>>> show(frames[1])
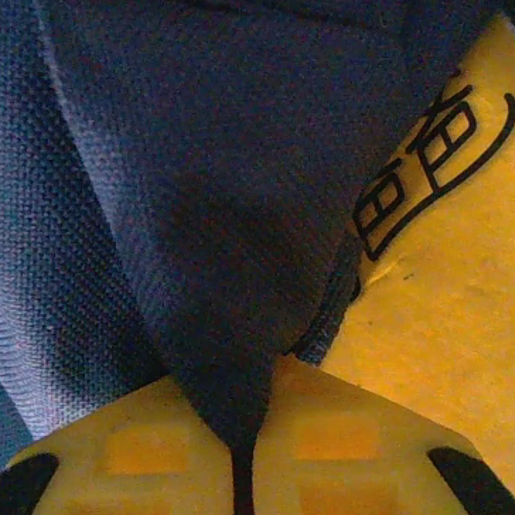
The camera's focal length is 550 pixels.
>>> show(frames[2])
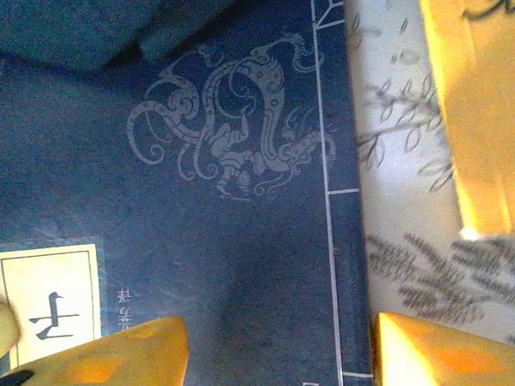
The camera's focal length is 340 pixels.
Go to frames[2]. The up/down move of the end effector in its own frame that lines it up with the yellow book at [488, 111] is 5.9 cm up.
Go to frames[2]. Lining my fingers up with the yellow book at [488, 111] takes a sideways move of 4.7 cm to the right.
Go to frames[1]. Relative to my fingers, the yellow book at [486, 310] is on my right.
